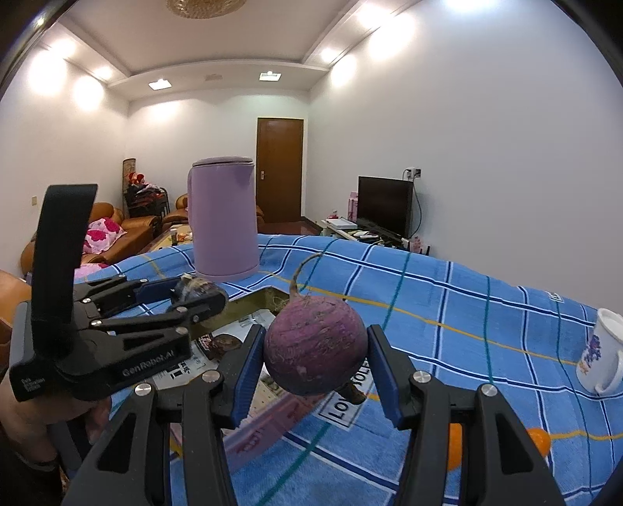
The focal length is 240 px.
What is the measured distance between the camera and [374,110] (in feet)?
6.59

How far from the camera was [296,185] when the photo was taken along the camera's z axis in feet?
14.13

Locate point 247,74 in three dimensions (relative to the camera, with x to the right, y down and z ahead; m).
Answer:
(-1.106, -3.188, 2.855)

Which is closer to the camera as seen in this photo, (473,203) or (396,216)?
(473,203)

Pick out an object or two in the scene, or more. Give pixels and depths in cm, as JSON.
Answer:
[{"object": "round purple root", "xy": [316, 345], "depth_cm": 9.1}]

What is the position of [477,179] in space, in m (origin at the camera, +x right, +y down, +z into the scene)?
(0.991, -0.537, 1.136)

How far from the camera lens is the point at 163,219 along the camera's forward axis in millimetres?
2919

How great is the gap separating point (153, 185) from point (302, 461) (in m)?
4.27

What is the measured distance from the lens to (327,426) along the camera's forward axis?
17.0cm

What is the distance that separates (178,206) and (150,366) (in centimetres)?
401.7

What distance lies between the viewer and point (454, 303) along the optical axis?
322mm

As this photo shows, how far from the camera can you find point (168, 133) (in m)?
3.21

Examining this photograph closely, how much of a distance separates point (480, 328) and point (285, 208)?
435.9 centimetres

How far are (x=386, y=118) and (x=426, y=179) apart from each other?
81.8 cm

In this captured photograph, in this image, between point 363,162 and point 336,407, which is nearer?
point 336,407

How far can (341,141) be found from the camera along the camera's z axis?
2780mm

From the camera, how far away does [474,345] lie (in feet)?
0.83

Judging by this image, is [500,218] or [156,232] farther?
[156,232]
